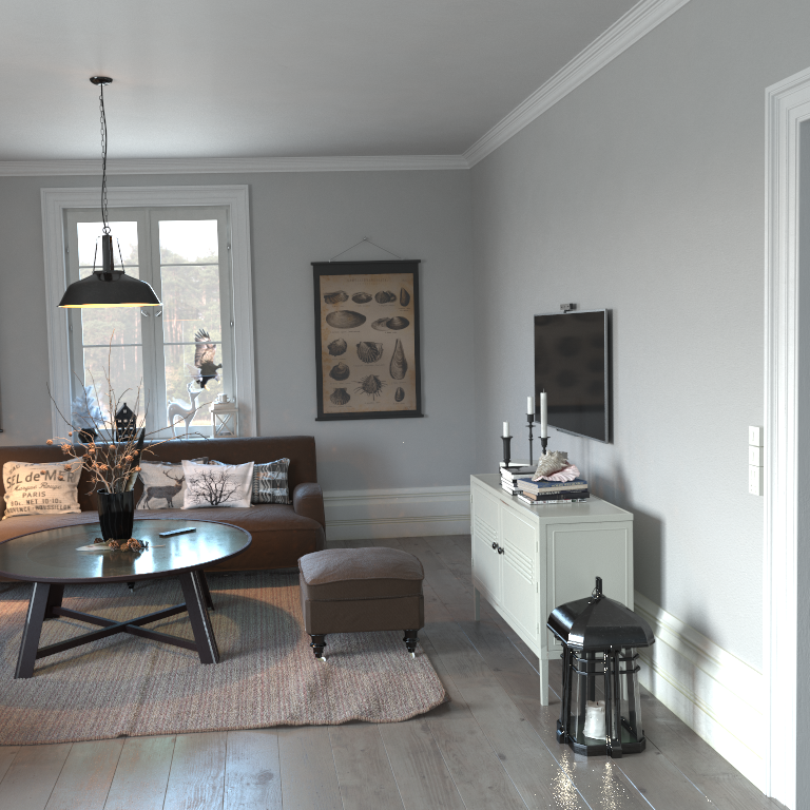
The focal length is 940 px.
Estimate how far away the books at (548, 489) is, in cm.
402.3
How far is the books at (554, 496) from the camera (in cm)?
403.4
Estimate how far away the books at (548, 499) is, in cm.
404.2
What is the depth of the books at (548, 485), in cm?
402.7
